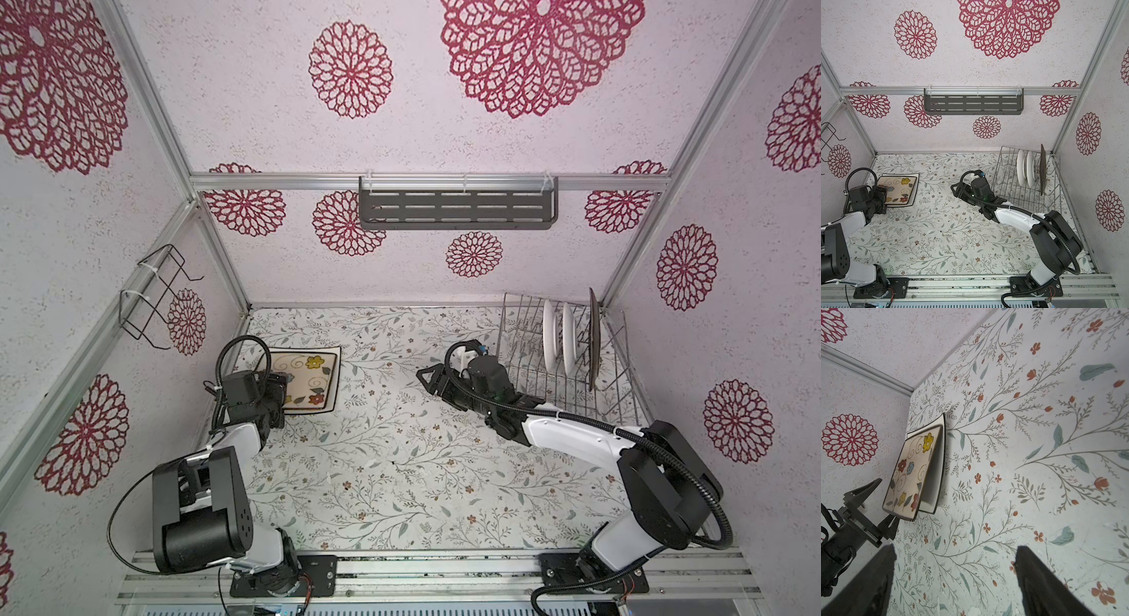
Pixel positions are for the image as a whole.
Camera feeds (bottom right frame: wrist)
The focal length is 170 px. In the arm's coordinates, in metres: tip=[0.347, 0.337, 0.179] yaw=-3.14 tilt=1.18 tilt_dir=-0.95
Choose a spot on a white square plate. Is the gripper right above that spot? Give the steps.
White square plate: at (935, 473)
Where the gripper would land: (1076, 544)
Gap right in the picture ≈ -0.253 m
Gap up in the picture ≈ 0.131 m
Picture right, in the arm's axes = (cos(yaw), sin(yaw)) = (cos(-3.14), sin(-3.14)) = (-1.000, -0.002)
Picture up, in the arm's axes = (-sin(yaw), cos(yaw)) = (0.002, -1.000)
Move = gap right · picture right + gap up · picture up = -0.253 · (-1.000, -0.002) + 0.131 · (0.002, -1.000) = (0.253, -0.130) m
Goal = tip + move = (0.347, 0.337) + (0.253, -0.130) = (0.600, 0.207) m
Length of the move = √(0.253² + (-0.130)²) = 0.284 m
Lined up (within 0.02 m)? 0.284 ≥ 0.02, so no
